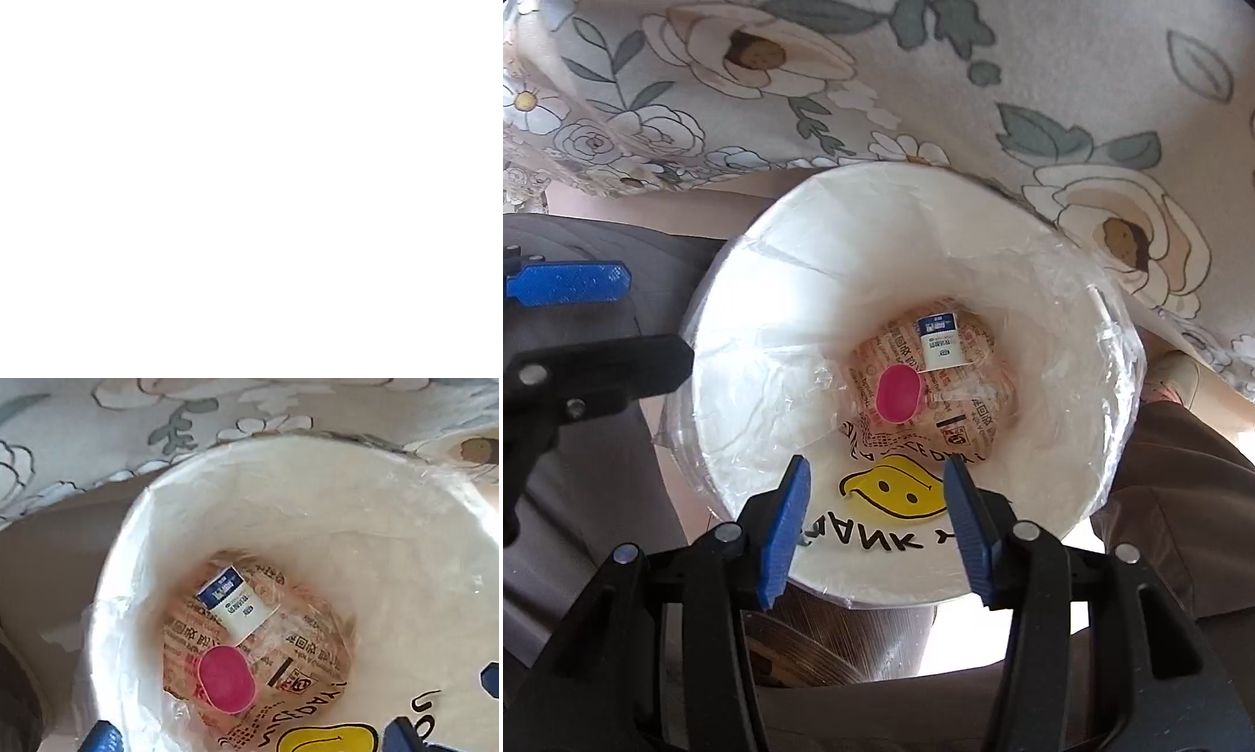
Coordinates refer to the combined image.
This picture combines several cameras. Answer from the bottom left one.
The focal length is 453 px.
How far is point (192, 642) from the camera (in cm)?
44.2
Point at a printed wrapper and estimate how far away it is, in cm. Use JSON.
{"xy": [310, 656], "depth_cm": 46.2}
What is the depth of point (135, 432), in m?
0.155
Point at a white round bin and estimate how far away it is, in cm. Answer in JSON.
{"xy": [444, 580], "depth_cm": 28.8}
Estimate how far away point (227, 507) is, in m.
0.298
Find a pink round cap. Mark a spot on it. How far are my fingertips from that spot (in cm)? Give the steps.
Where the fingertips would meet: pixel (255, 731), depth ≈ 13.1 cm
Pink round cap: pixel (225, 678), depth ≈ 44.4 cm
Ahead = object depth − fingertip depth = 44.4 − 13.1 = 31.3 cm
Right of the fingertips ≈ -3.1 cm
Down from the fingertips ≈ 2.9 cm
Distance = √(ahead² + right² + down²) = √(31.3² + (-3.1)² + 2.9²) = 31.6 cm
